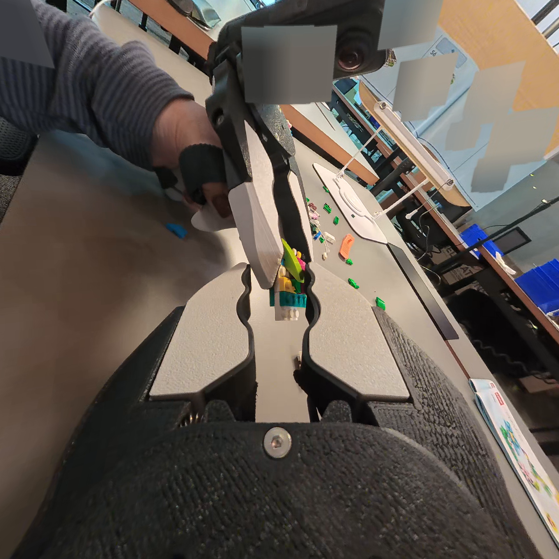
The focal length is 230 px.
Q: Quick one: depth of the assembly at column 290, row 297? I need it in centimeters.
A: 13.1
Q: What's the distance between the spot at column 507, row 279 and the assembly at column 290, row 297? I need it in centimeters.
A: 171.0
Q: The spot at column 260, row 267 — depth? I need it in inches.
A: 5.0
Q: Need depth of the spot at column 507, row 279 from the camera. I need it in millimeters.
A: 1296
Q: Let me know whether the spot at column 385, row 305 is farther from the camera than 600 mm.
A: no
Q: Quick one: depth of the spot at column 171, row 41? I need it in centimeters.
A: 40.2
